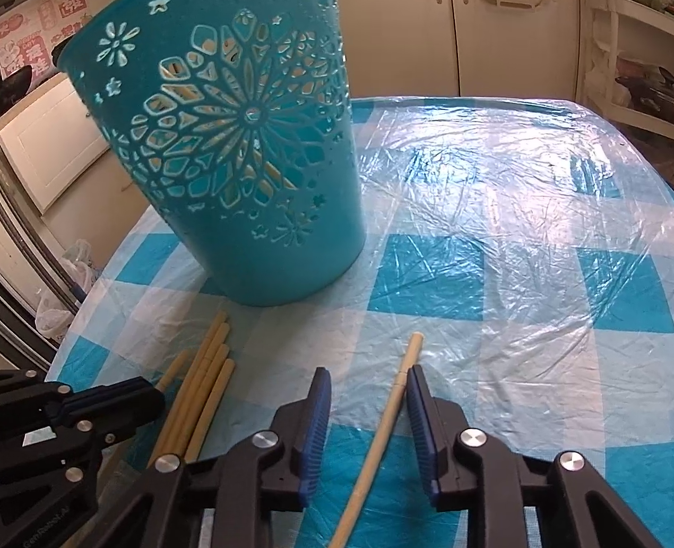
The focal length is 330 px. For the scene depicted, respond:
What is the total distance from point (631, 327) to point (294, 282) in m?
0.169

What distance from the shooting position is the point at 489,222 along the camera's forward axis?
17.6 centimetres

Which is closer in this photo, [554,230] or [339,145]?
[339,145]

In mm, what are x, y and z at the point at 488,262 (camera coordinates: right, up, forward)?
(78, 7, 156)

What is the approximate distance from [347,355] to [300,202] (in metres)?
0.069

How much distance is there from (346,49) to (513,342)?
3.429 feet

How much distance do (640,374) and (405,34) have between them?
100.8 centimetres

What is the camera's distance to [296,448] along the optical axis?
0.250ft

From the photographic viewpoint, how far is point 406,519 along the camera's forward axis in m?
0.087

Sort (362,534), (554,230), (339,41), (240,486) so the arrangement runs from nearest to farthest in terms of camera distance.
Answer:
(240,486)
(362,534)
(339,41)
(554,230)

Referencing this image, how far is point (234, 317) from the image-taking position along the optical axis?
0.568 ft

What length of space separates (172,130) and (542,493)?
150 millimetres

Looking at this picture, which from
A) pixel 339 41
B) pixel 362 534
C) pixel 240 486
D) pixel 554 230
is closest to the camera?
pixel 240 486

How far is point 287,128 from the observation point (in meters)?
0.108

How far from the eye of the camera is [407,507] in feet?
0.296

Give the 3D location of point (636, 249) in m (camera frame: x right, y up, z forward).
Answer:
(0.174, 0.019, 0.132)

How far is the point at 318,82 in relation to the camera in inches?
4.18

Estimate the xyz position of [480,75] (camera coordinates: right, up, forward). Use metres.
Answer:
(0.402, 0.597, 0.767)

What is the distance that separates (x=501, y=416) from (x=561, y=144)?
244 millimetres

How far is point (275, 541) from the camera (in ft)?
0.295

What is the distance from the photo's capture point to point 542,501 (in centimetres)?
5.4

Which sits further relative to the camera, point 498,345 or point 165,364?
point 165,364

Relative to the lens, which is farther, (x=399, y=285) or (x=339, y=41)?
(x=399, y=285)
